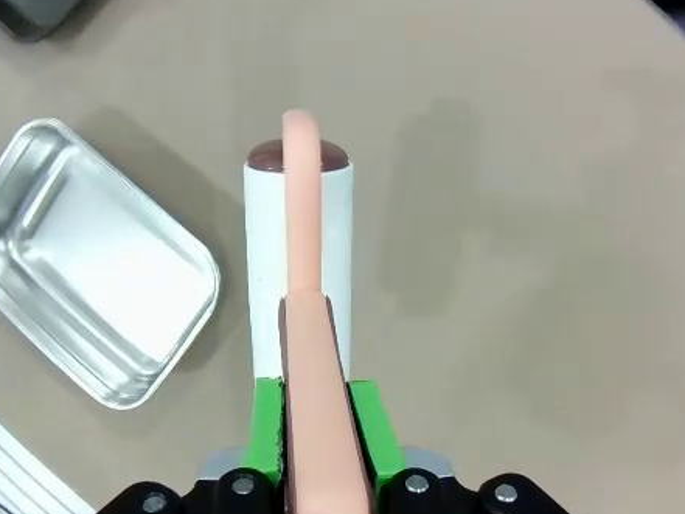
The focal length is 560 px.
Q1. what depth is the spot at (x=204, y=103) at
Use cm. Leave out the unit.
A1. 38

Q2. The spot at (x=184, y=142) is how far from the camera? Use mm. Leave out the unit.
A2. 382

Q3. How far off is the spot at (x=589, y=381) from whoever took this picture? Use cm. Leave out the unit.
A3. 38

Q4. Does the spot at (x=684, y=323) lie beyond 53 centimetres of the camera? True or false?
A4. false

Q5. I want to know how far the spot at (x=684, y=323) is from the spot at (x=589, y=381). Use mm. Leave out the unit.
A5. 89

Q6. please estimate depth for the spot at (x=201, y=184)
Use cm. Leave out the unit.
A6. 38

